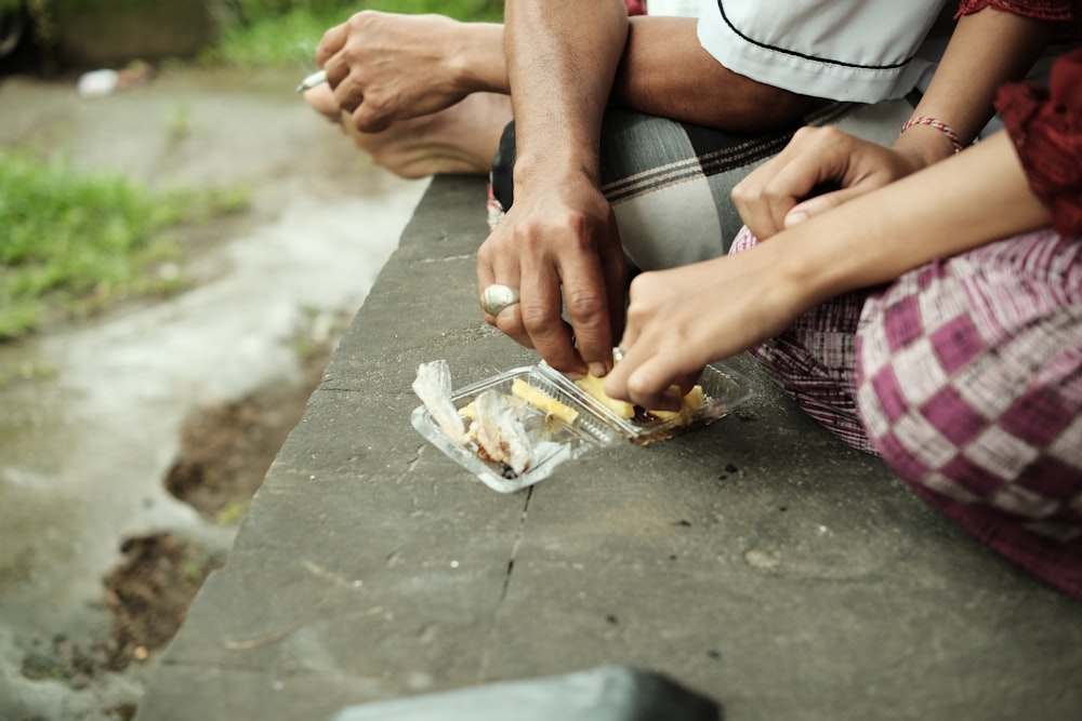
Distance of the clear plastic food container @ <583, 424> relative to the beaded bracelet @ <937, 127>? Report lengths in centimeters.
Around 31.6 centimetres.
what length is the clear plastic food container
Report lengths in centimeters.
Around 23.0 centimetres.
